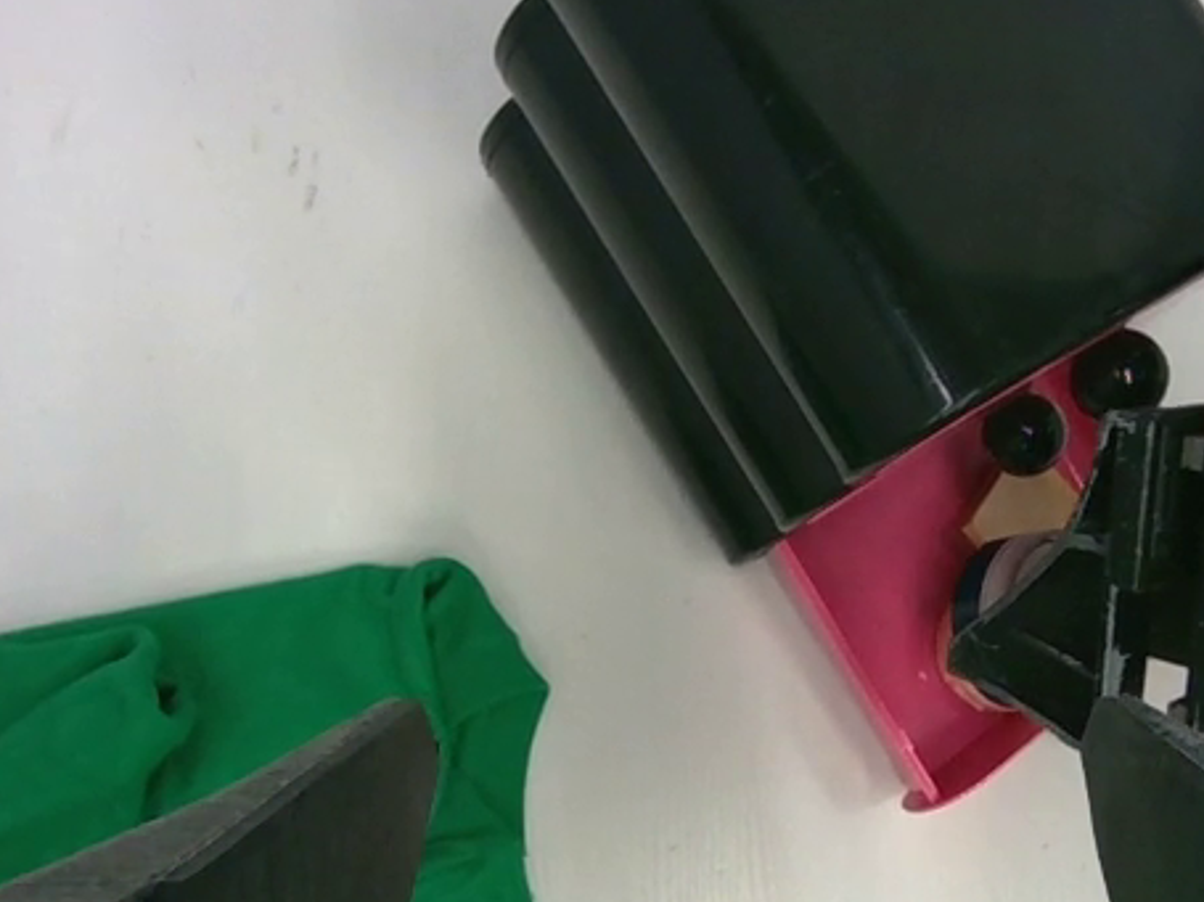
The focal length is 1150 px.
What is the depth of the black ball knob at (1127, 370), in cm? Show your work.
Real size ~ 2.9 cm
Edges: (1073, 382), (1166, 362)
Size in pixels = sqrt((1166 - 1073)**2 + (382 - 362)**2) = 95 px
Depth = focal length * real size / size in pixels = 1150 * 2.9 / 95 = 35.1 cm
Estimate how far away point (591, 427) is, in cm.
45.8
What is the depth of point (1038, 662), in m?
0.359
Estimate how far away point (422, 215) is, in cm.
45.4
